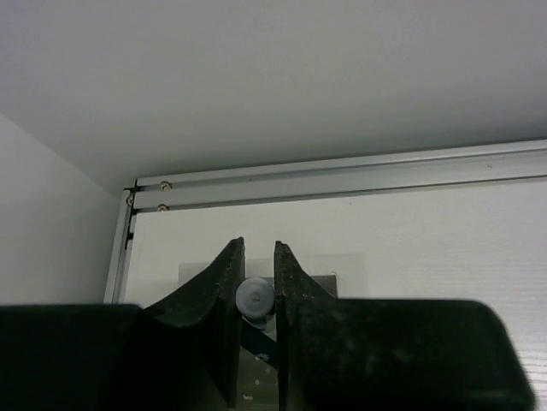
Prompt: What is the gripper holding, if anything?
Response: It is holding a small object with a round, light grey end between its two black fingers.

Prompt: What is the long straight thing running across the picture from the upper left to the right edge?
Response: A metal frame rail

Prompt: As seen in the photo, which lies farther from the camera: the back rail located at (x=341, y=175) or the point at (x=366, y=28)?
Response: the back rail located at (x=341, y=175)

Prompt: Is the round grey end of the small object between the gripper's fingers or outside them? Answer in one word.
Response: Between

